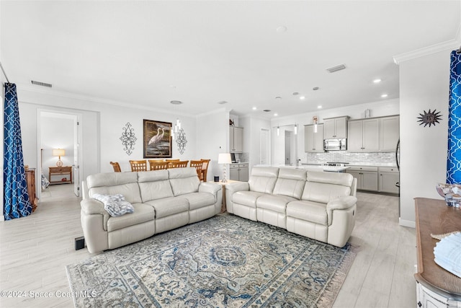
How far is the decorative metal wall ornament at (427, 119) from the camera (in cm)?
306.6
